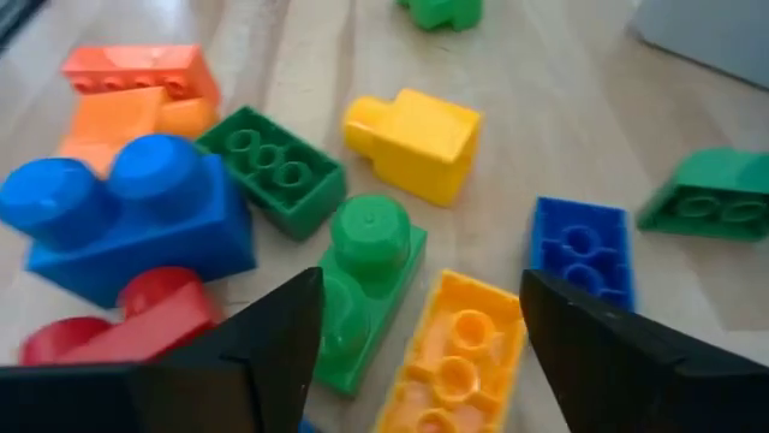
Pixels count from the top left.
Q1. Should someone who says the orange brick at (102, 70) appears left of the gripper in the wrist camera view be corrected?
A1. no

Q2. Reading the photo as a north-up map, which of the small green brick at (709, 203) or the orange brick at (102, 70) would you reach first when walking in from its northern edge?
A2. the orange brick

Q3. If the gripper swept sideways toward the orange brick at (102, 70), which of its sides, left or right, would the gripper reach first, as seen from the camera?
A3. right

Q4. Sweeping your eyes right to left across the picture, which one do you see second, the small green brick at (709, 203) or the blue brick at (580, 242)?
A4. the blue brick

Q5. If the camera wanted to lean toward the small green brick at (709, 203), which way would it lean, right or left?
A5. right

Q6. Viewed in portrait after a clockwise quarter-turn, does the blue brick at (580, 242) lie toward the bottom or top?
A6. bottom

